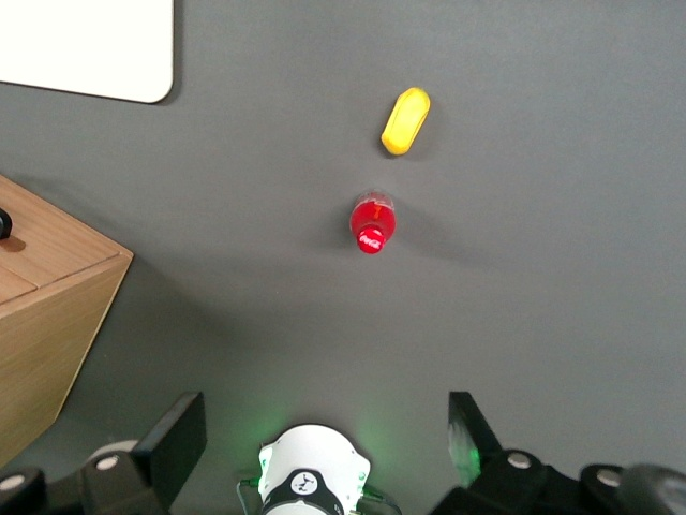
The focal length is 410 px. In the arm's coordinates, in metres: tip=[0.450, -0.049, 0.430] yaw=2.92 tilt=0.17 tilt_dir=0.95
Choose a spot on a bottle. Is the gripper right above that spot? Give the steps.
Bottle: at (373, 225)
Where the gripper would land: (356, 238)
Gap right in the picture ≈ 0.017 m
Gap up in the picture ≈ 0.011 m
Picture right, in the arm's axes = (cos(yaw), sin(yaw)) = (cos(2.92), sin(2.92)) = (-0.976, 0.220)
Picture up, in the arm's axes = (-sin(yaw), cos(yaw)) = (-0.220, -0.976)
Move = gap right * picture right + gap up * picture up = 0.017 * (-0.976, 0.220) + 0.011 * (-0.220, -0.976) = (-0.019, -0.007) m
New position = tip + move = (0.450, -0.049) + (-0.019, -0.007) = (0.431, -0.056) m
Distance to move = sqrt((-0.019)^2 + (-0.007)^2) = 0.02025 m
Lined up (within 0.02 m)? 0.02025 >= 0.02, so no
